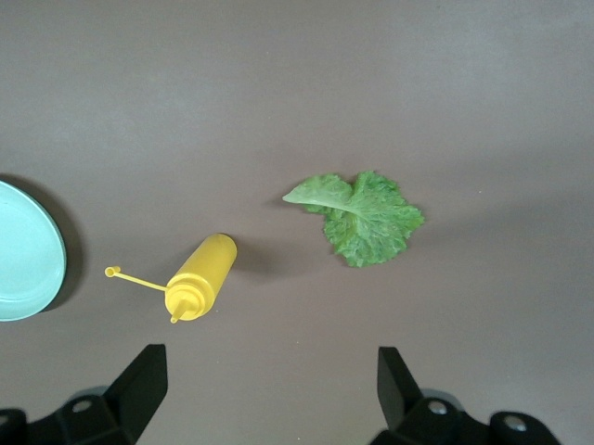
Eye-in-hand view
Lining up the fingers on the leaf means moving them 100 millimetres to the right and 26 millimetres up.
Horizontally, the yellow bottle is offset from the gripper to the left.
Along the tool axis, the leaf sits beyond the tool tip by 284 millimetres.
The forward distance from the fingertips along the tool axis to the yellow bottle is 170 millimetres.
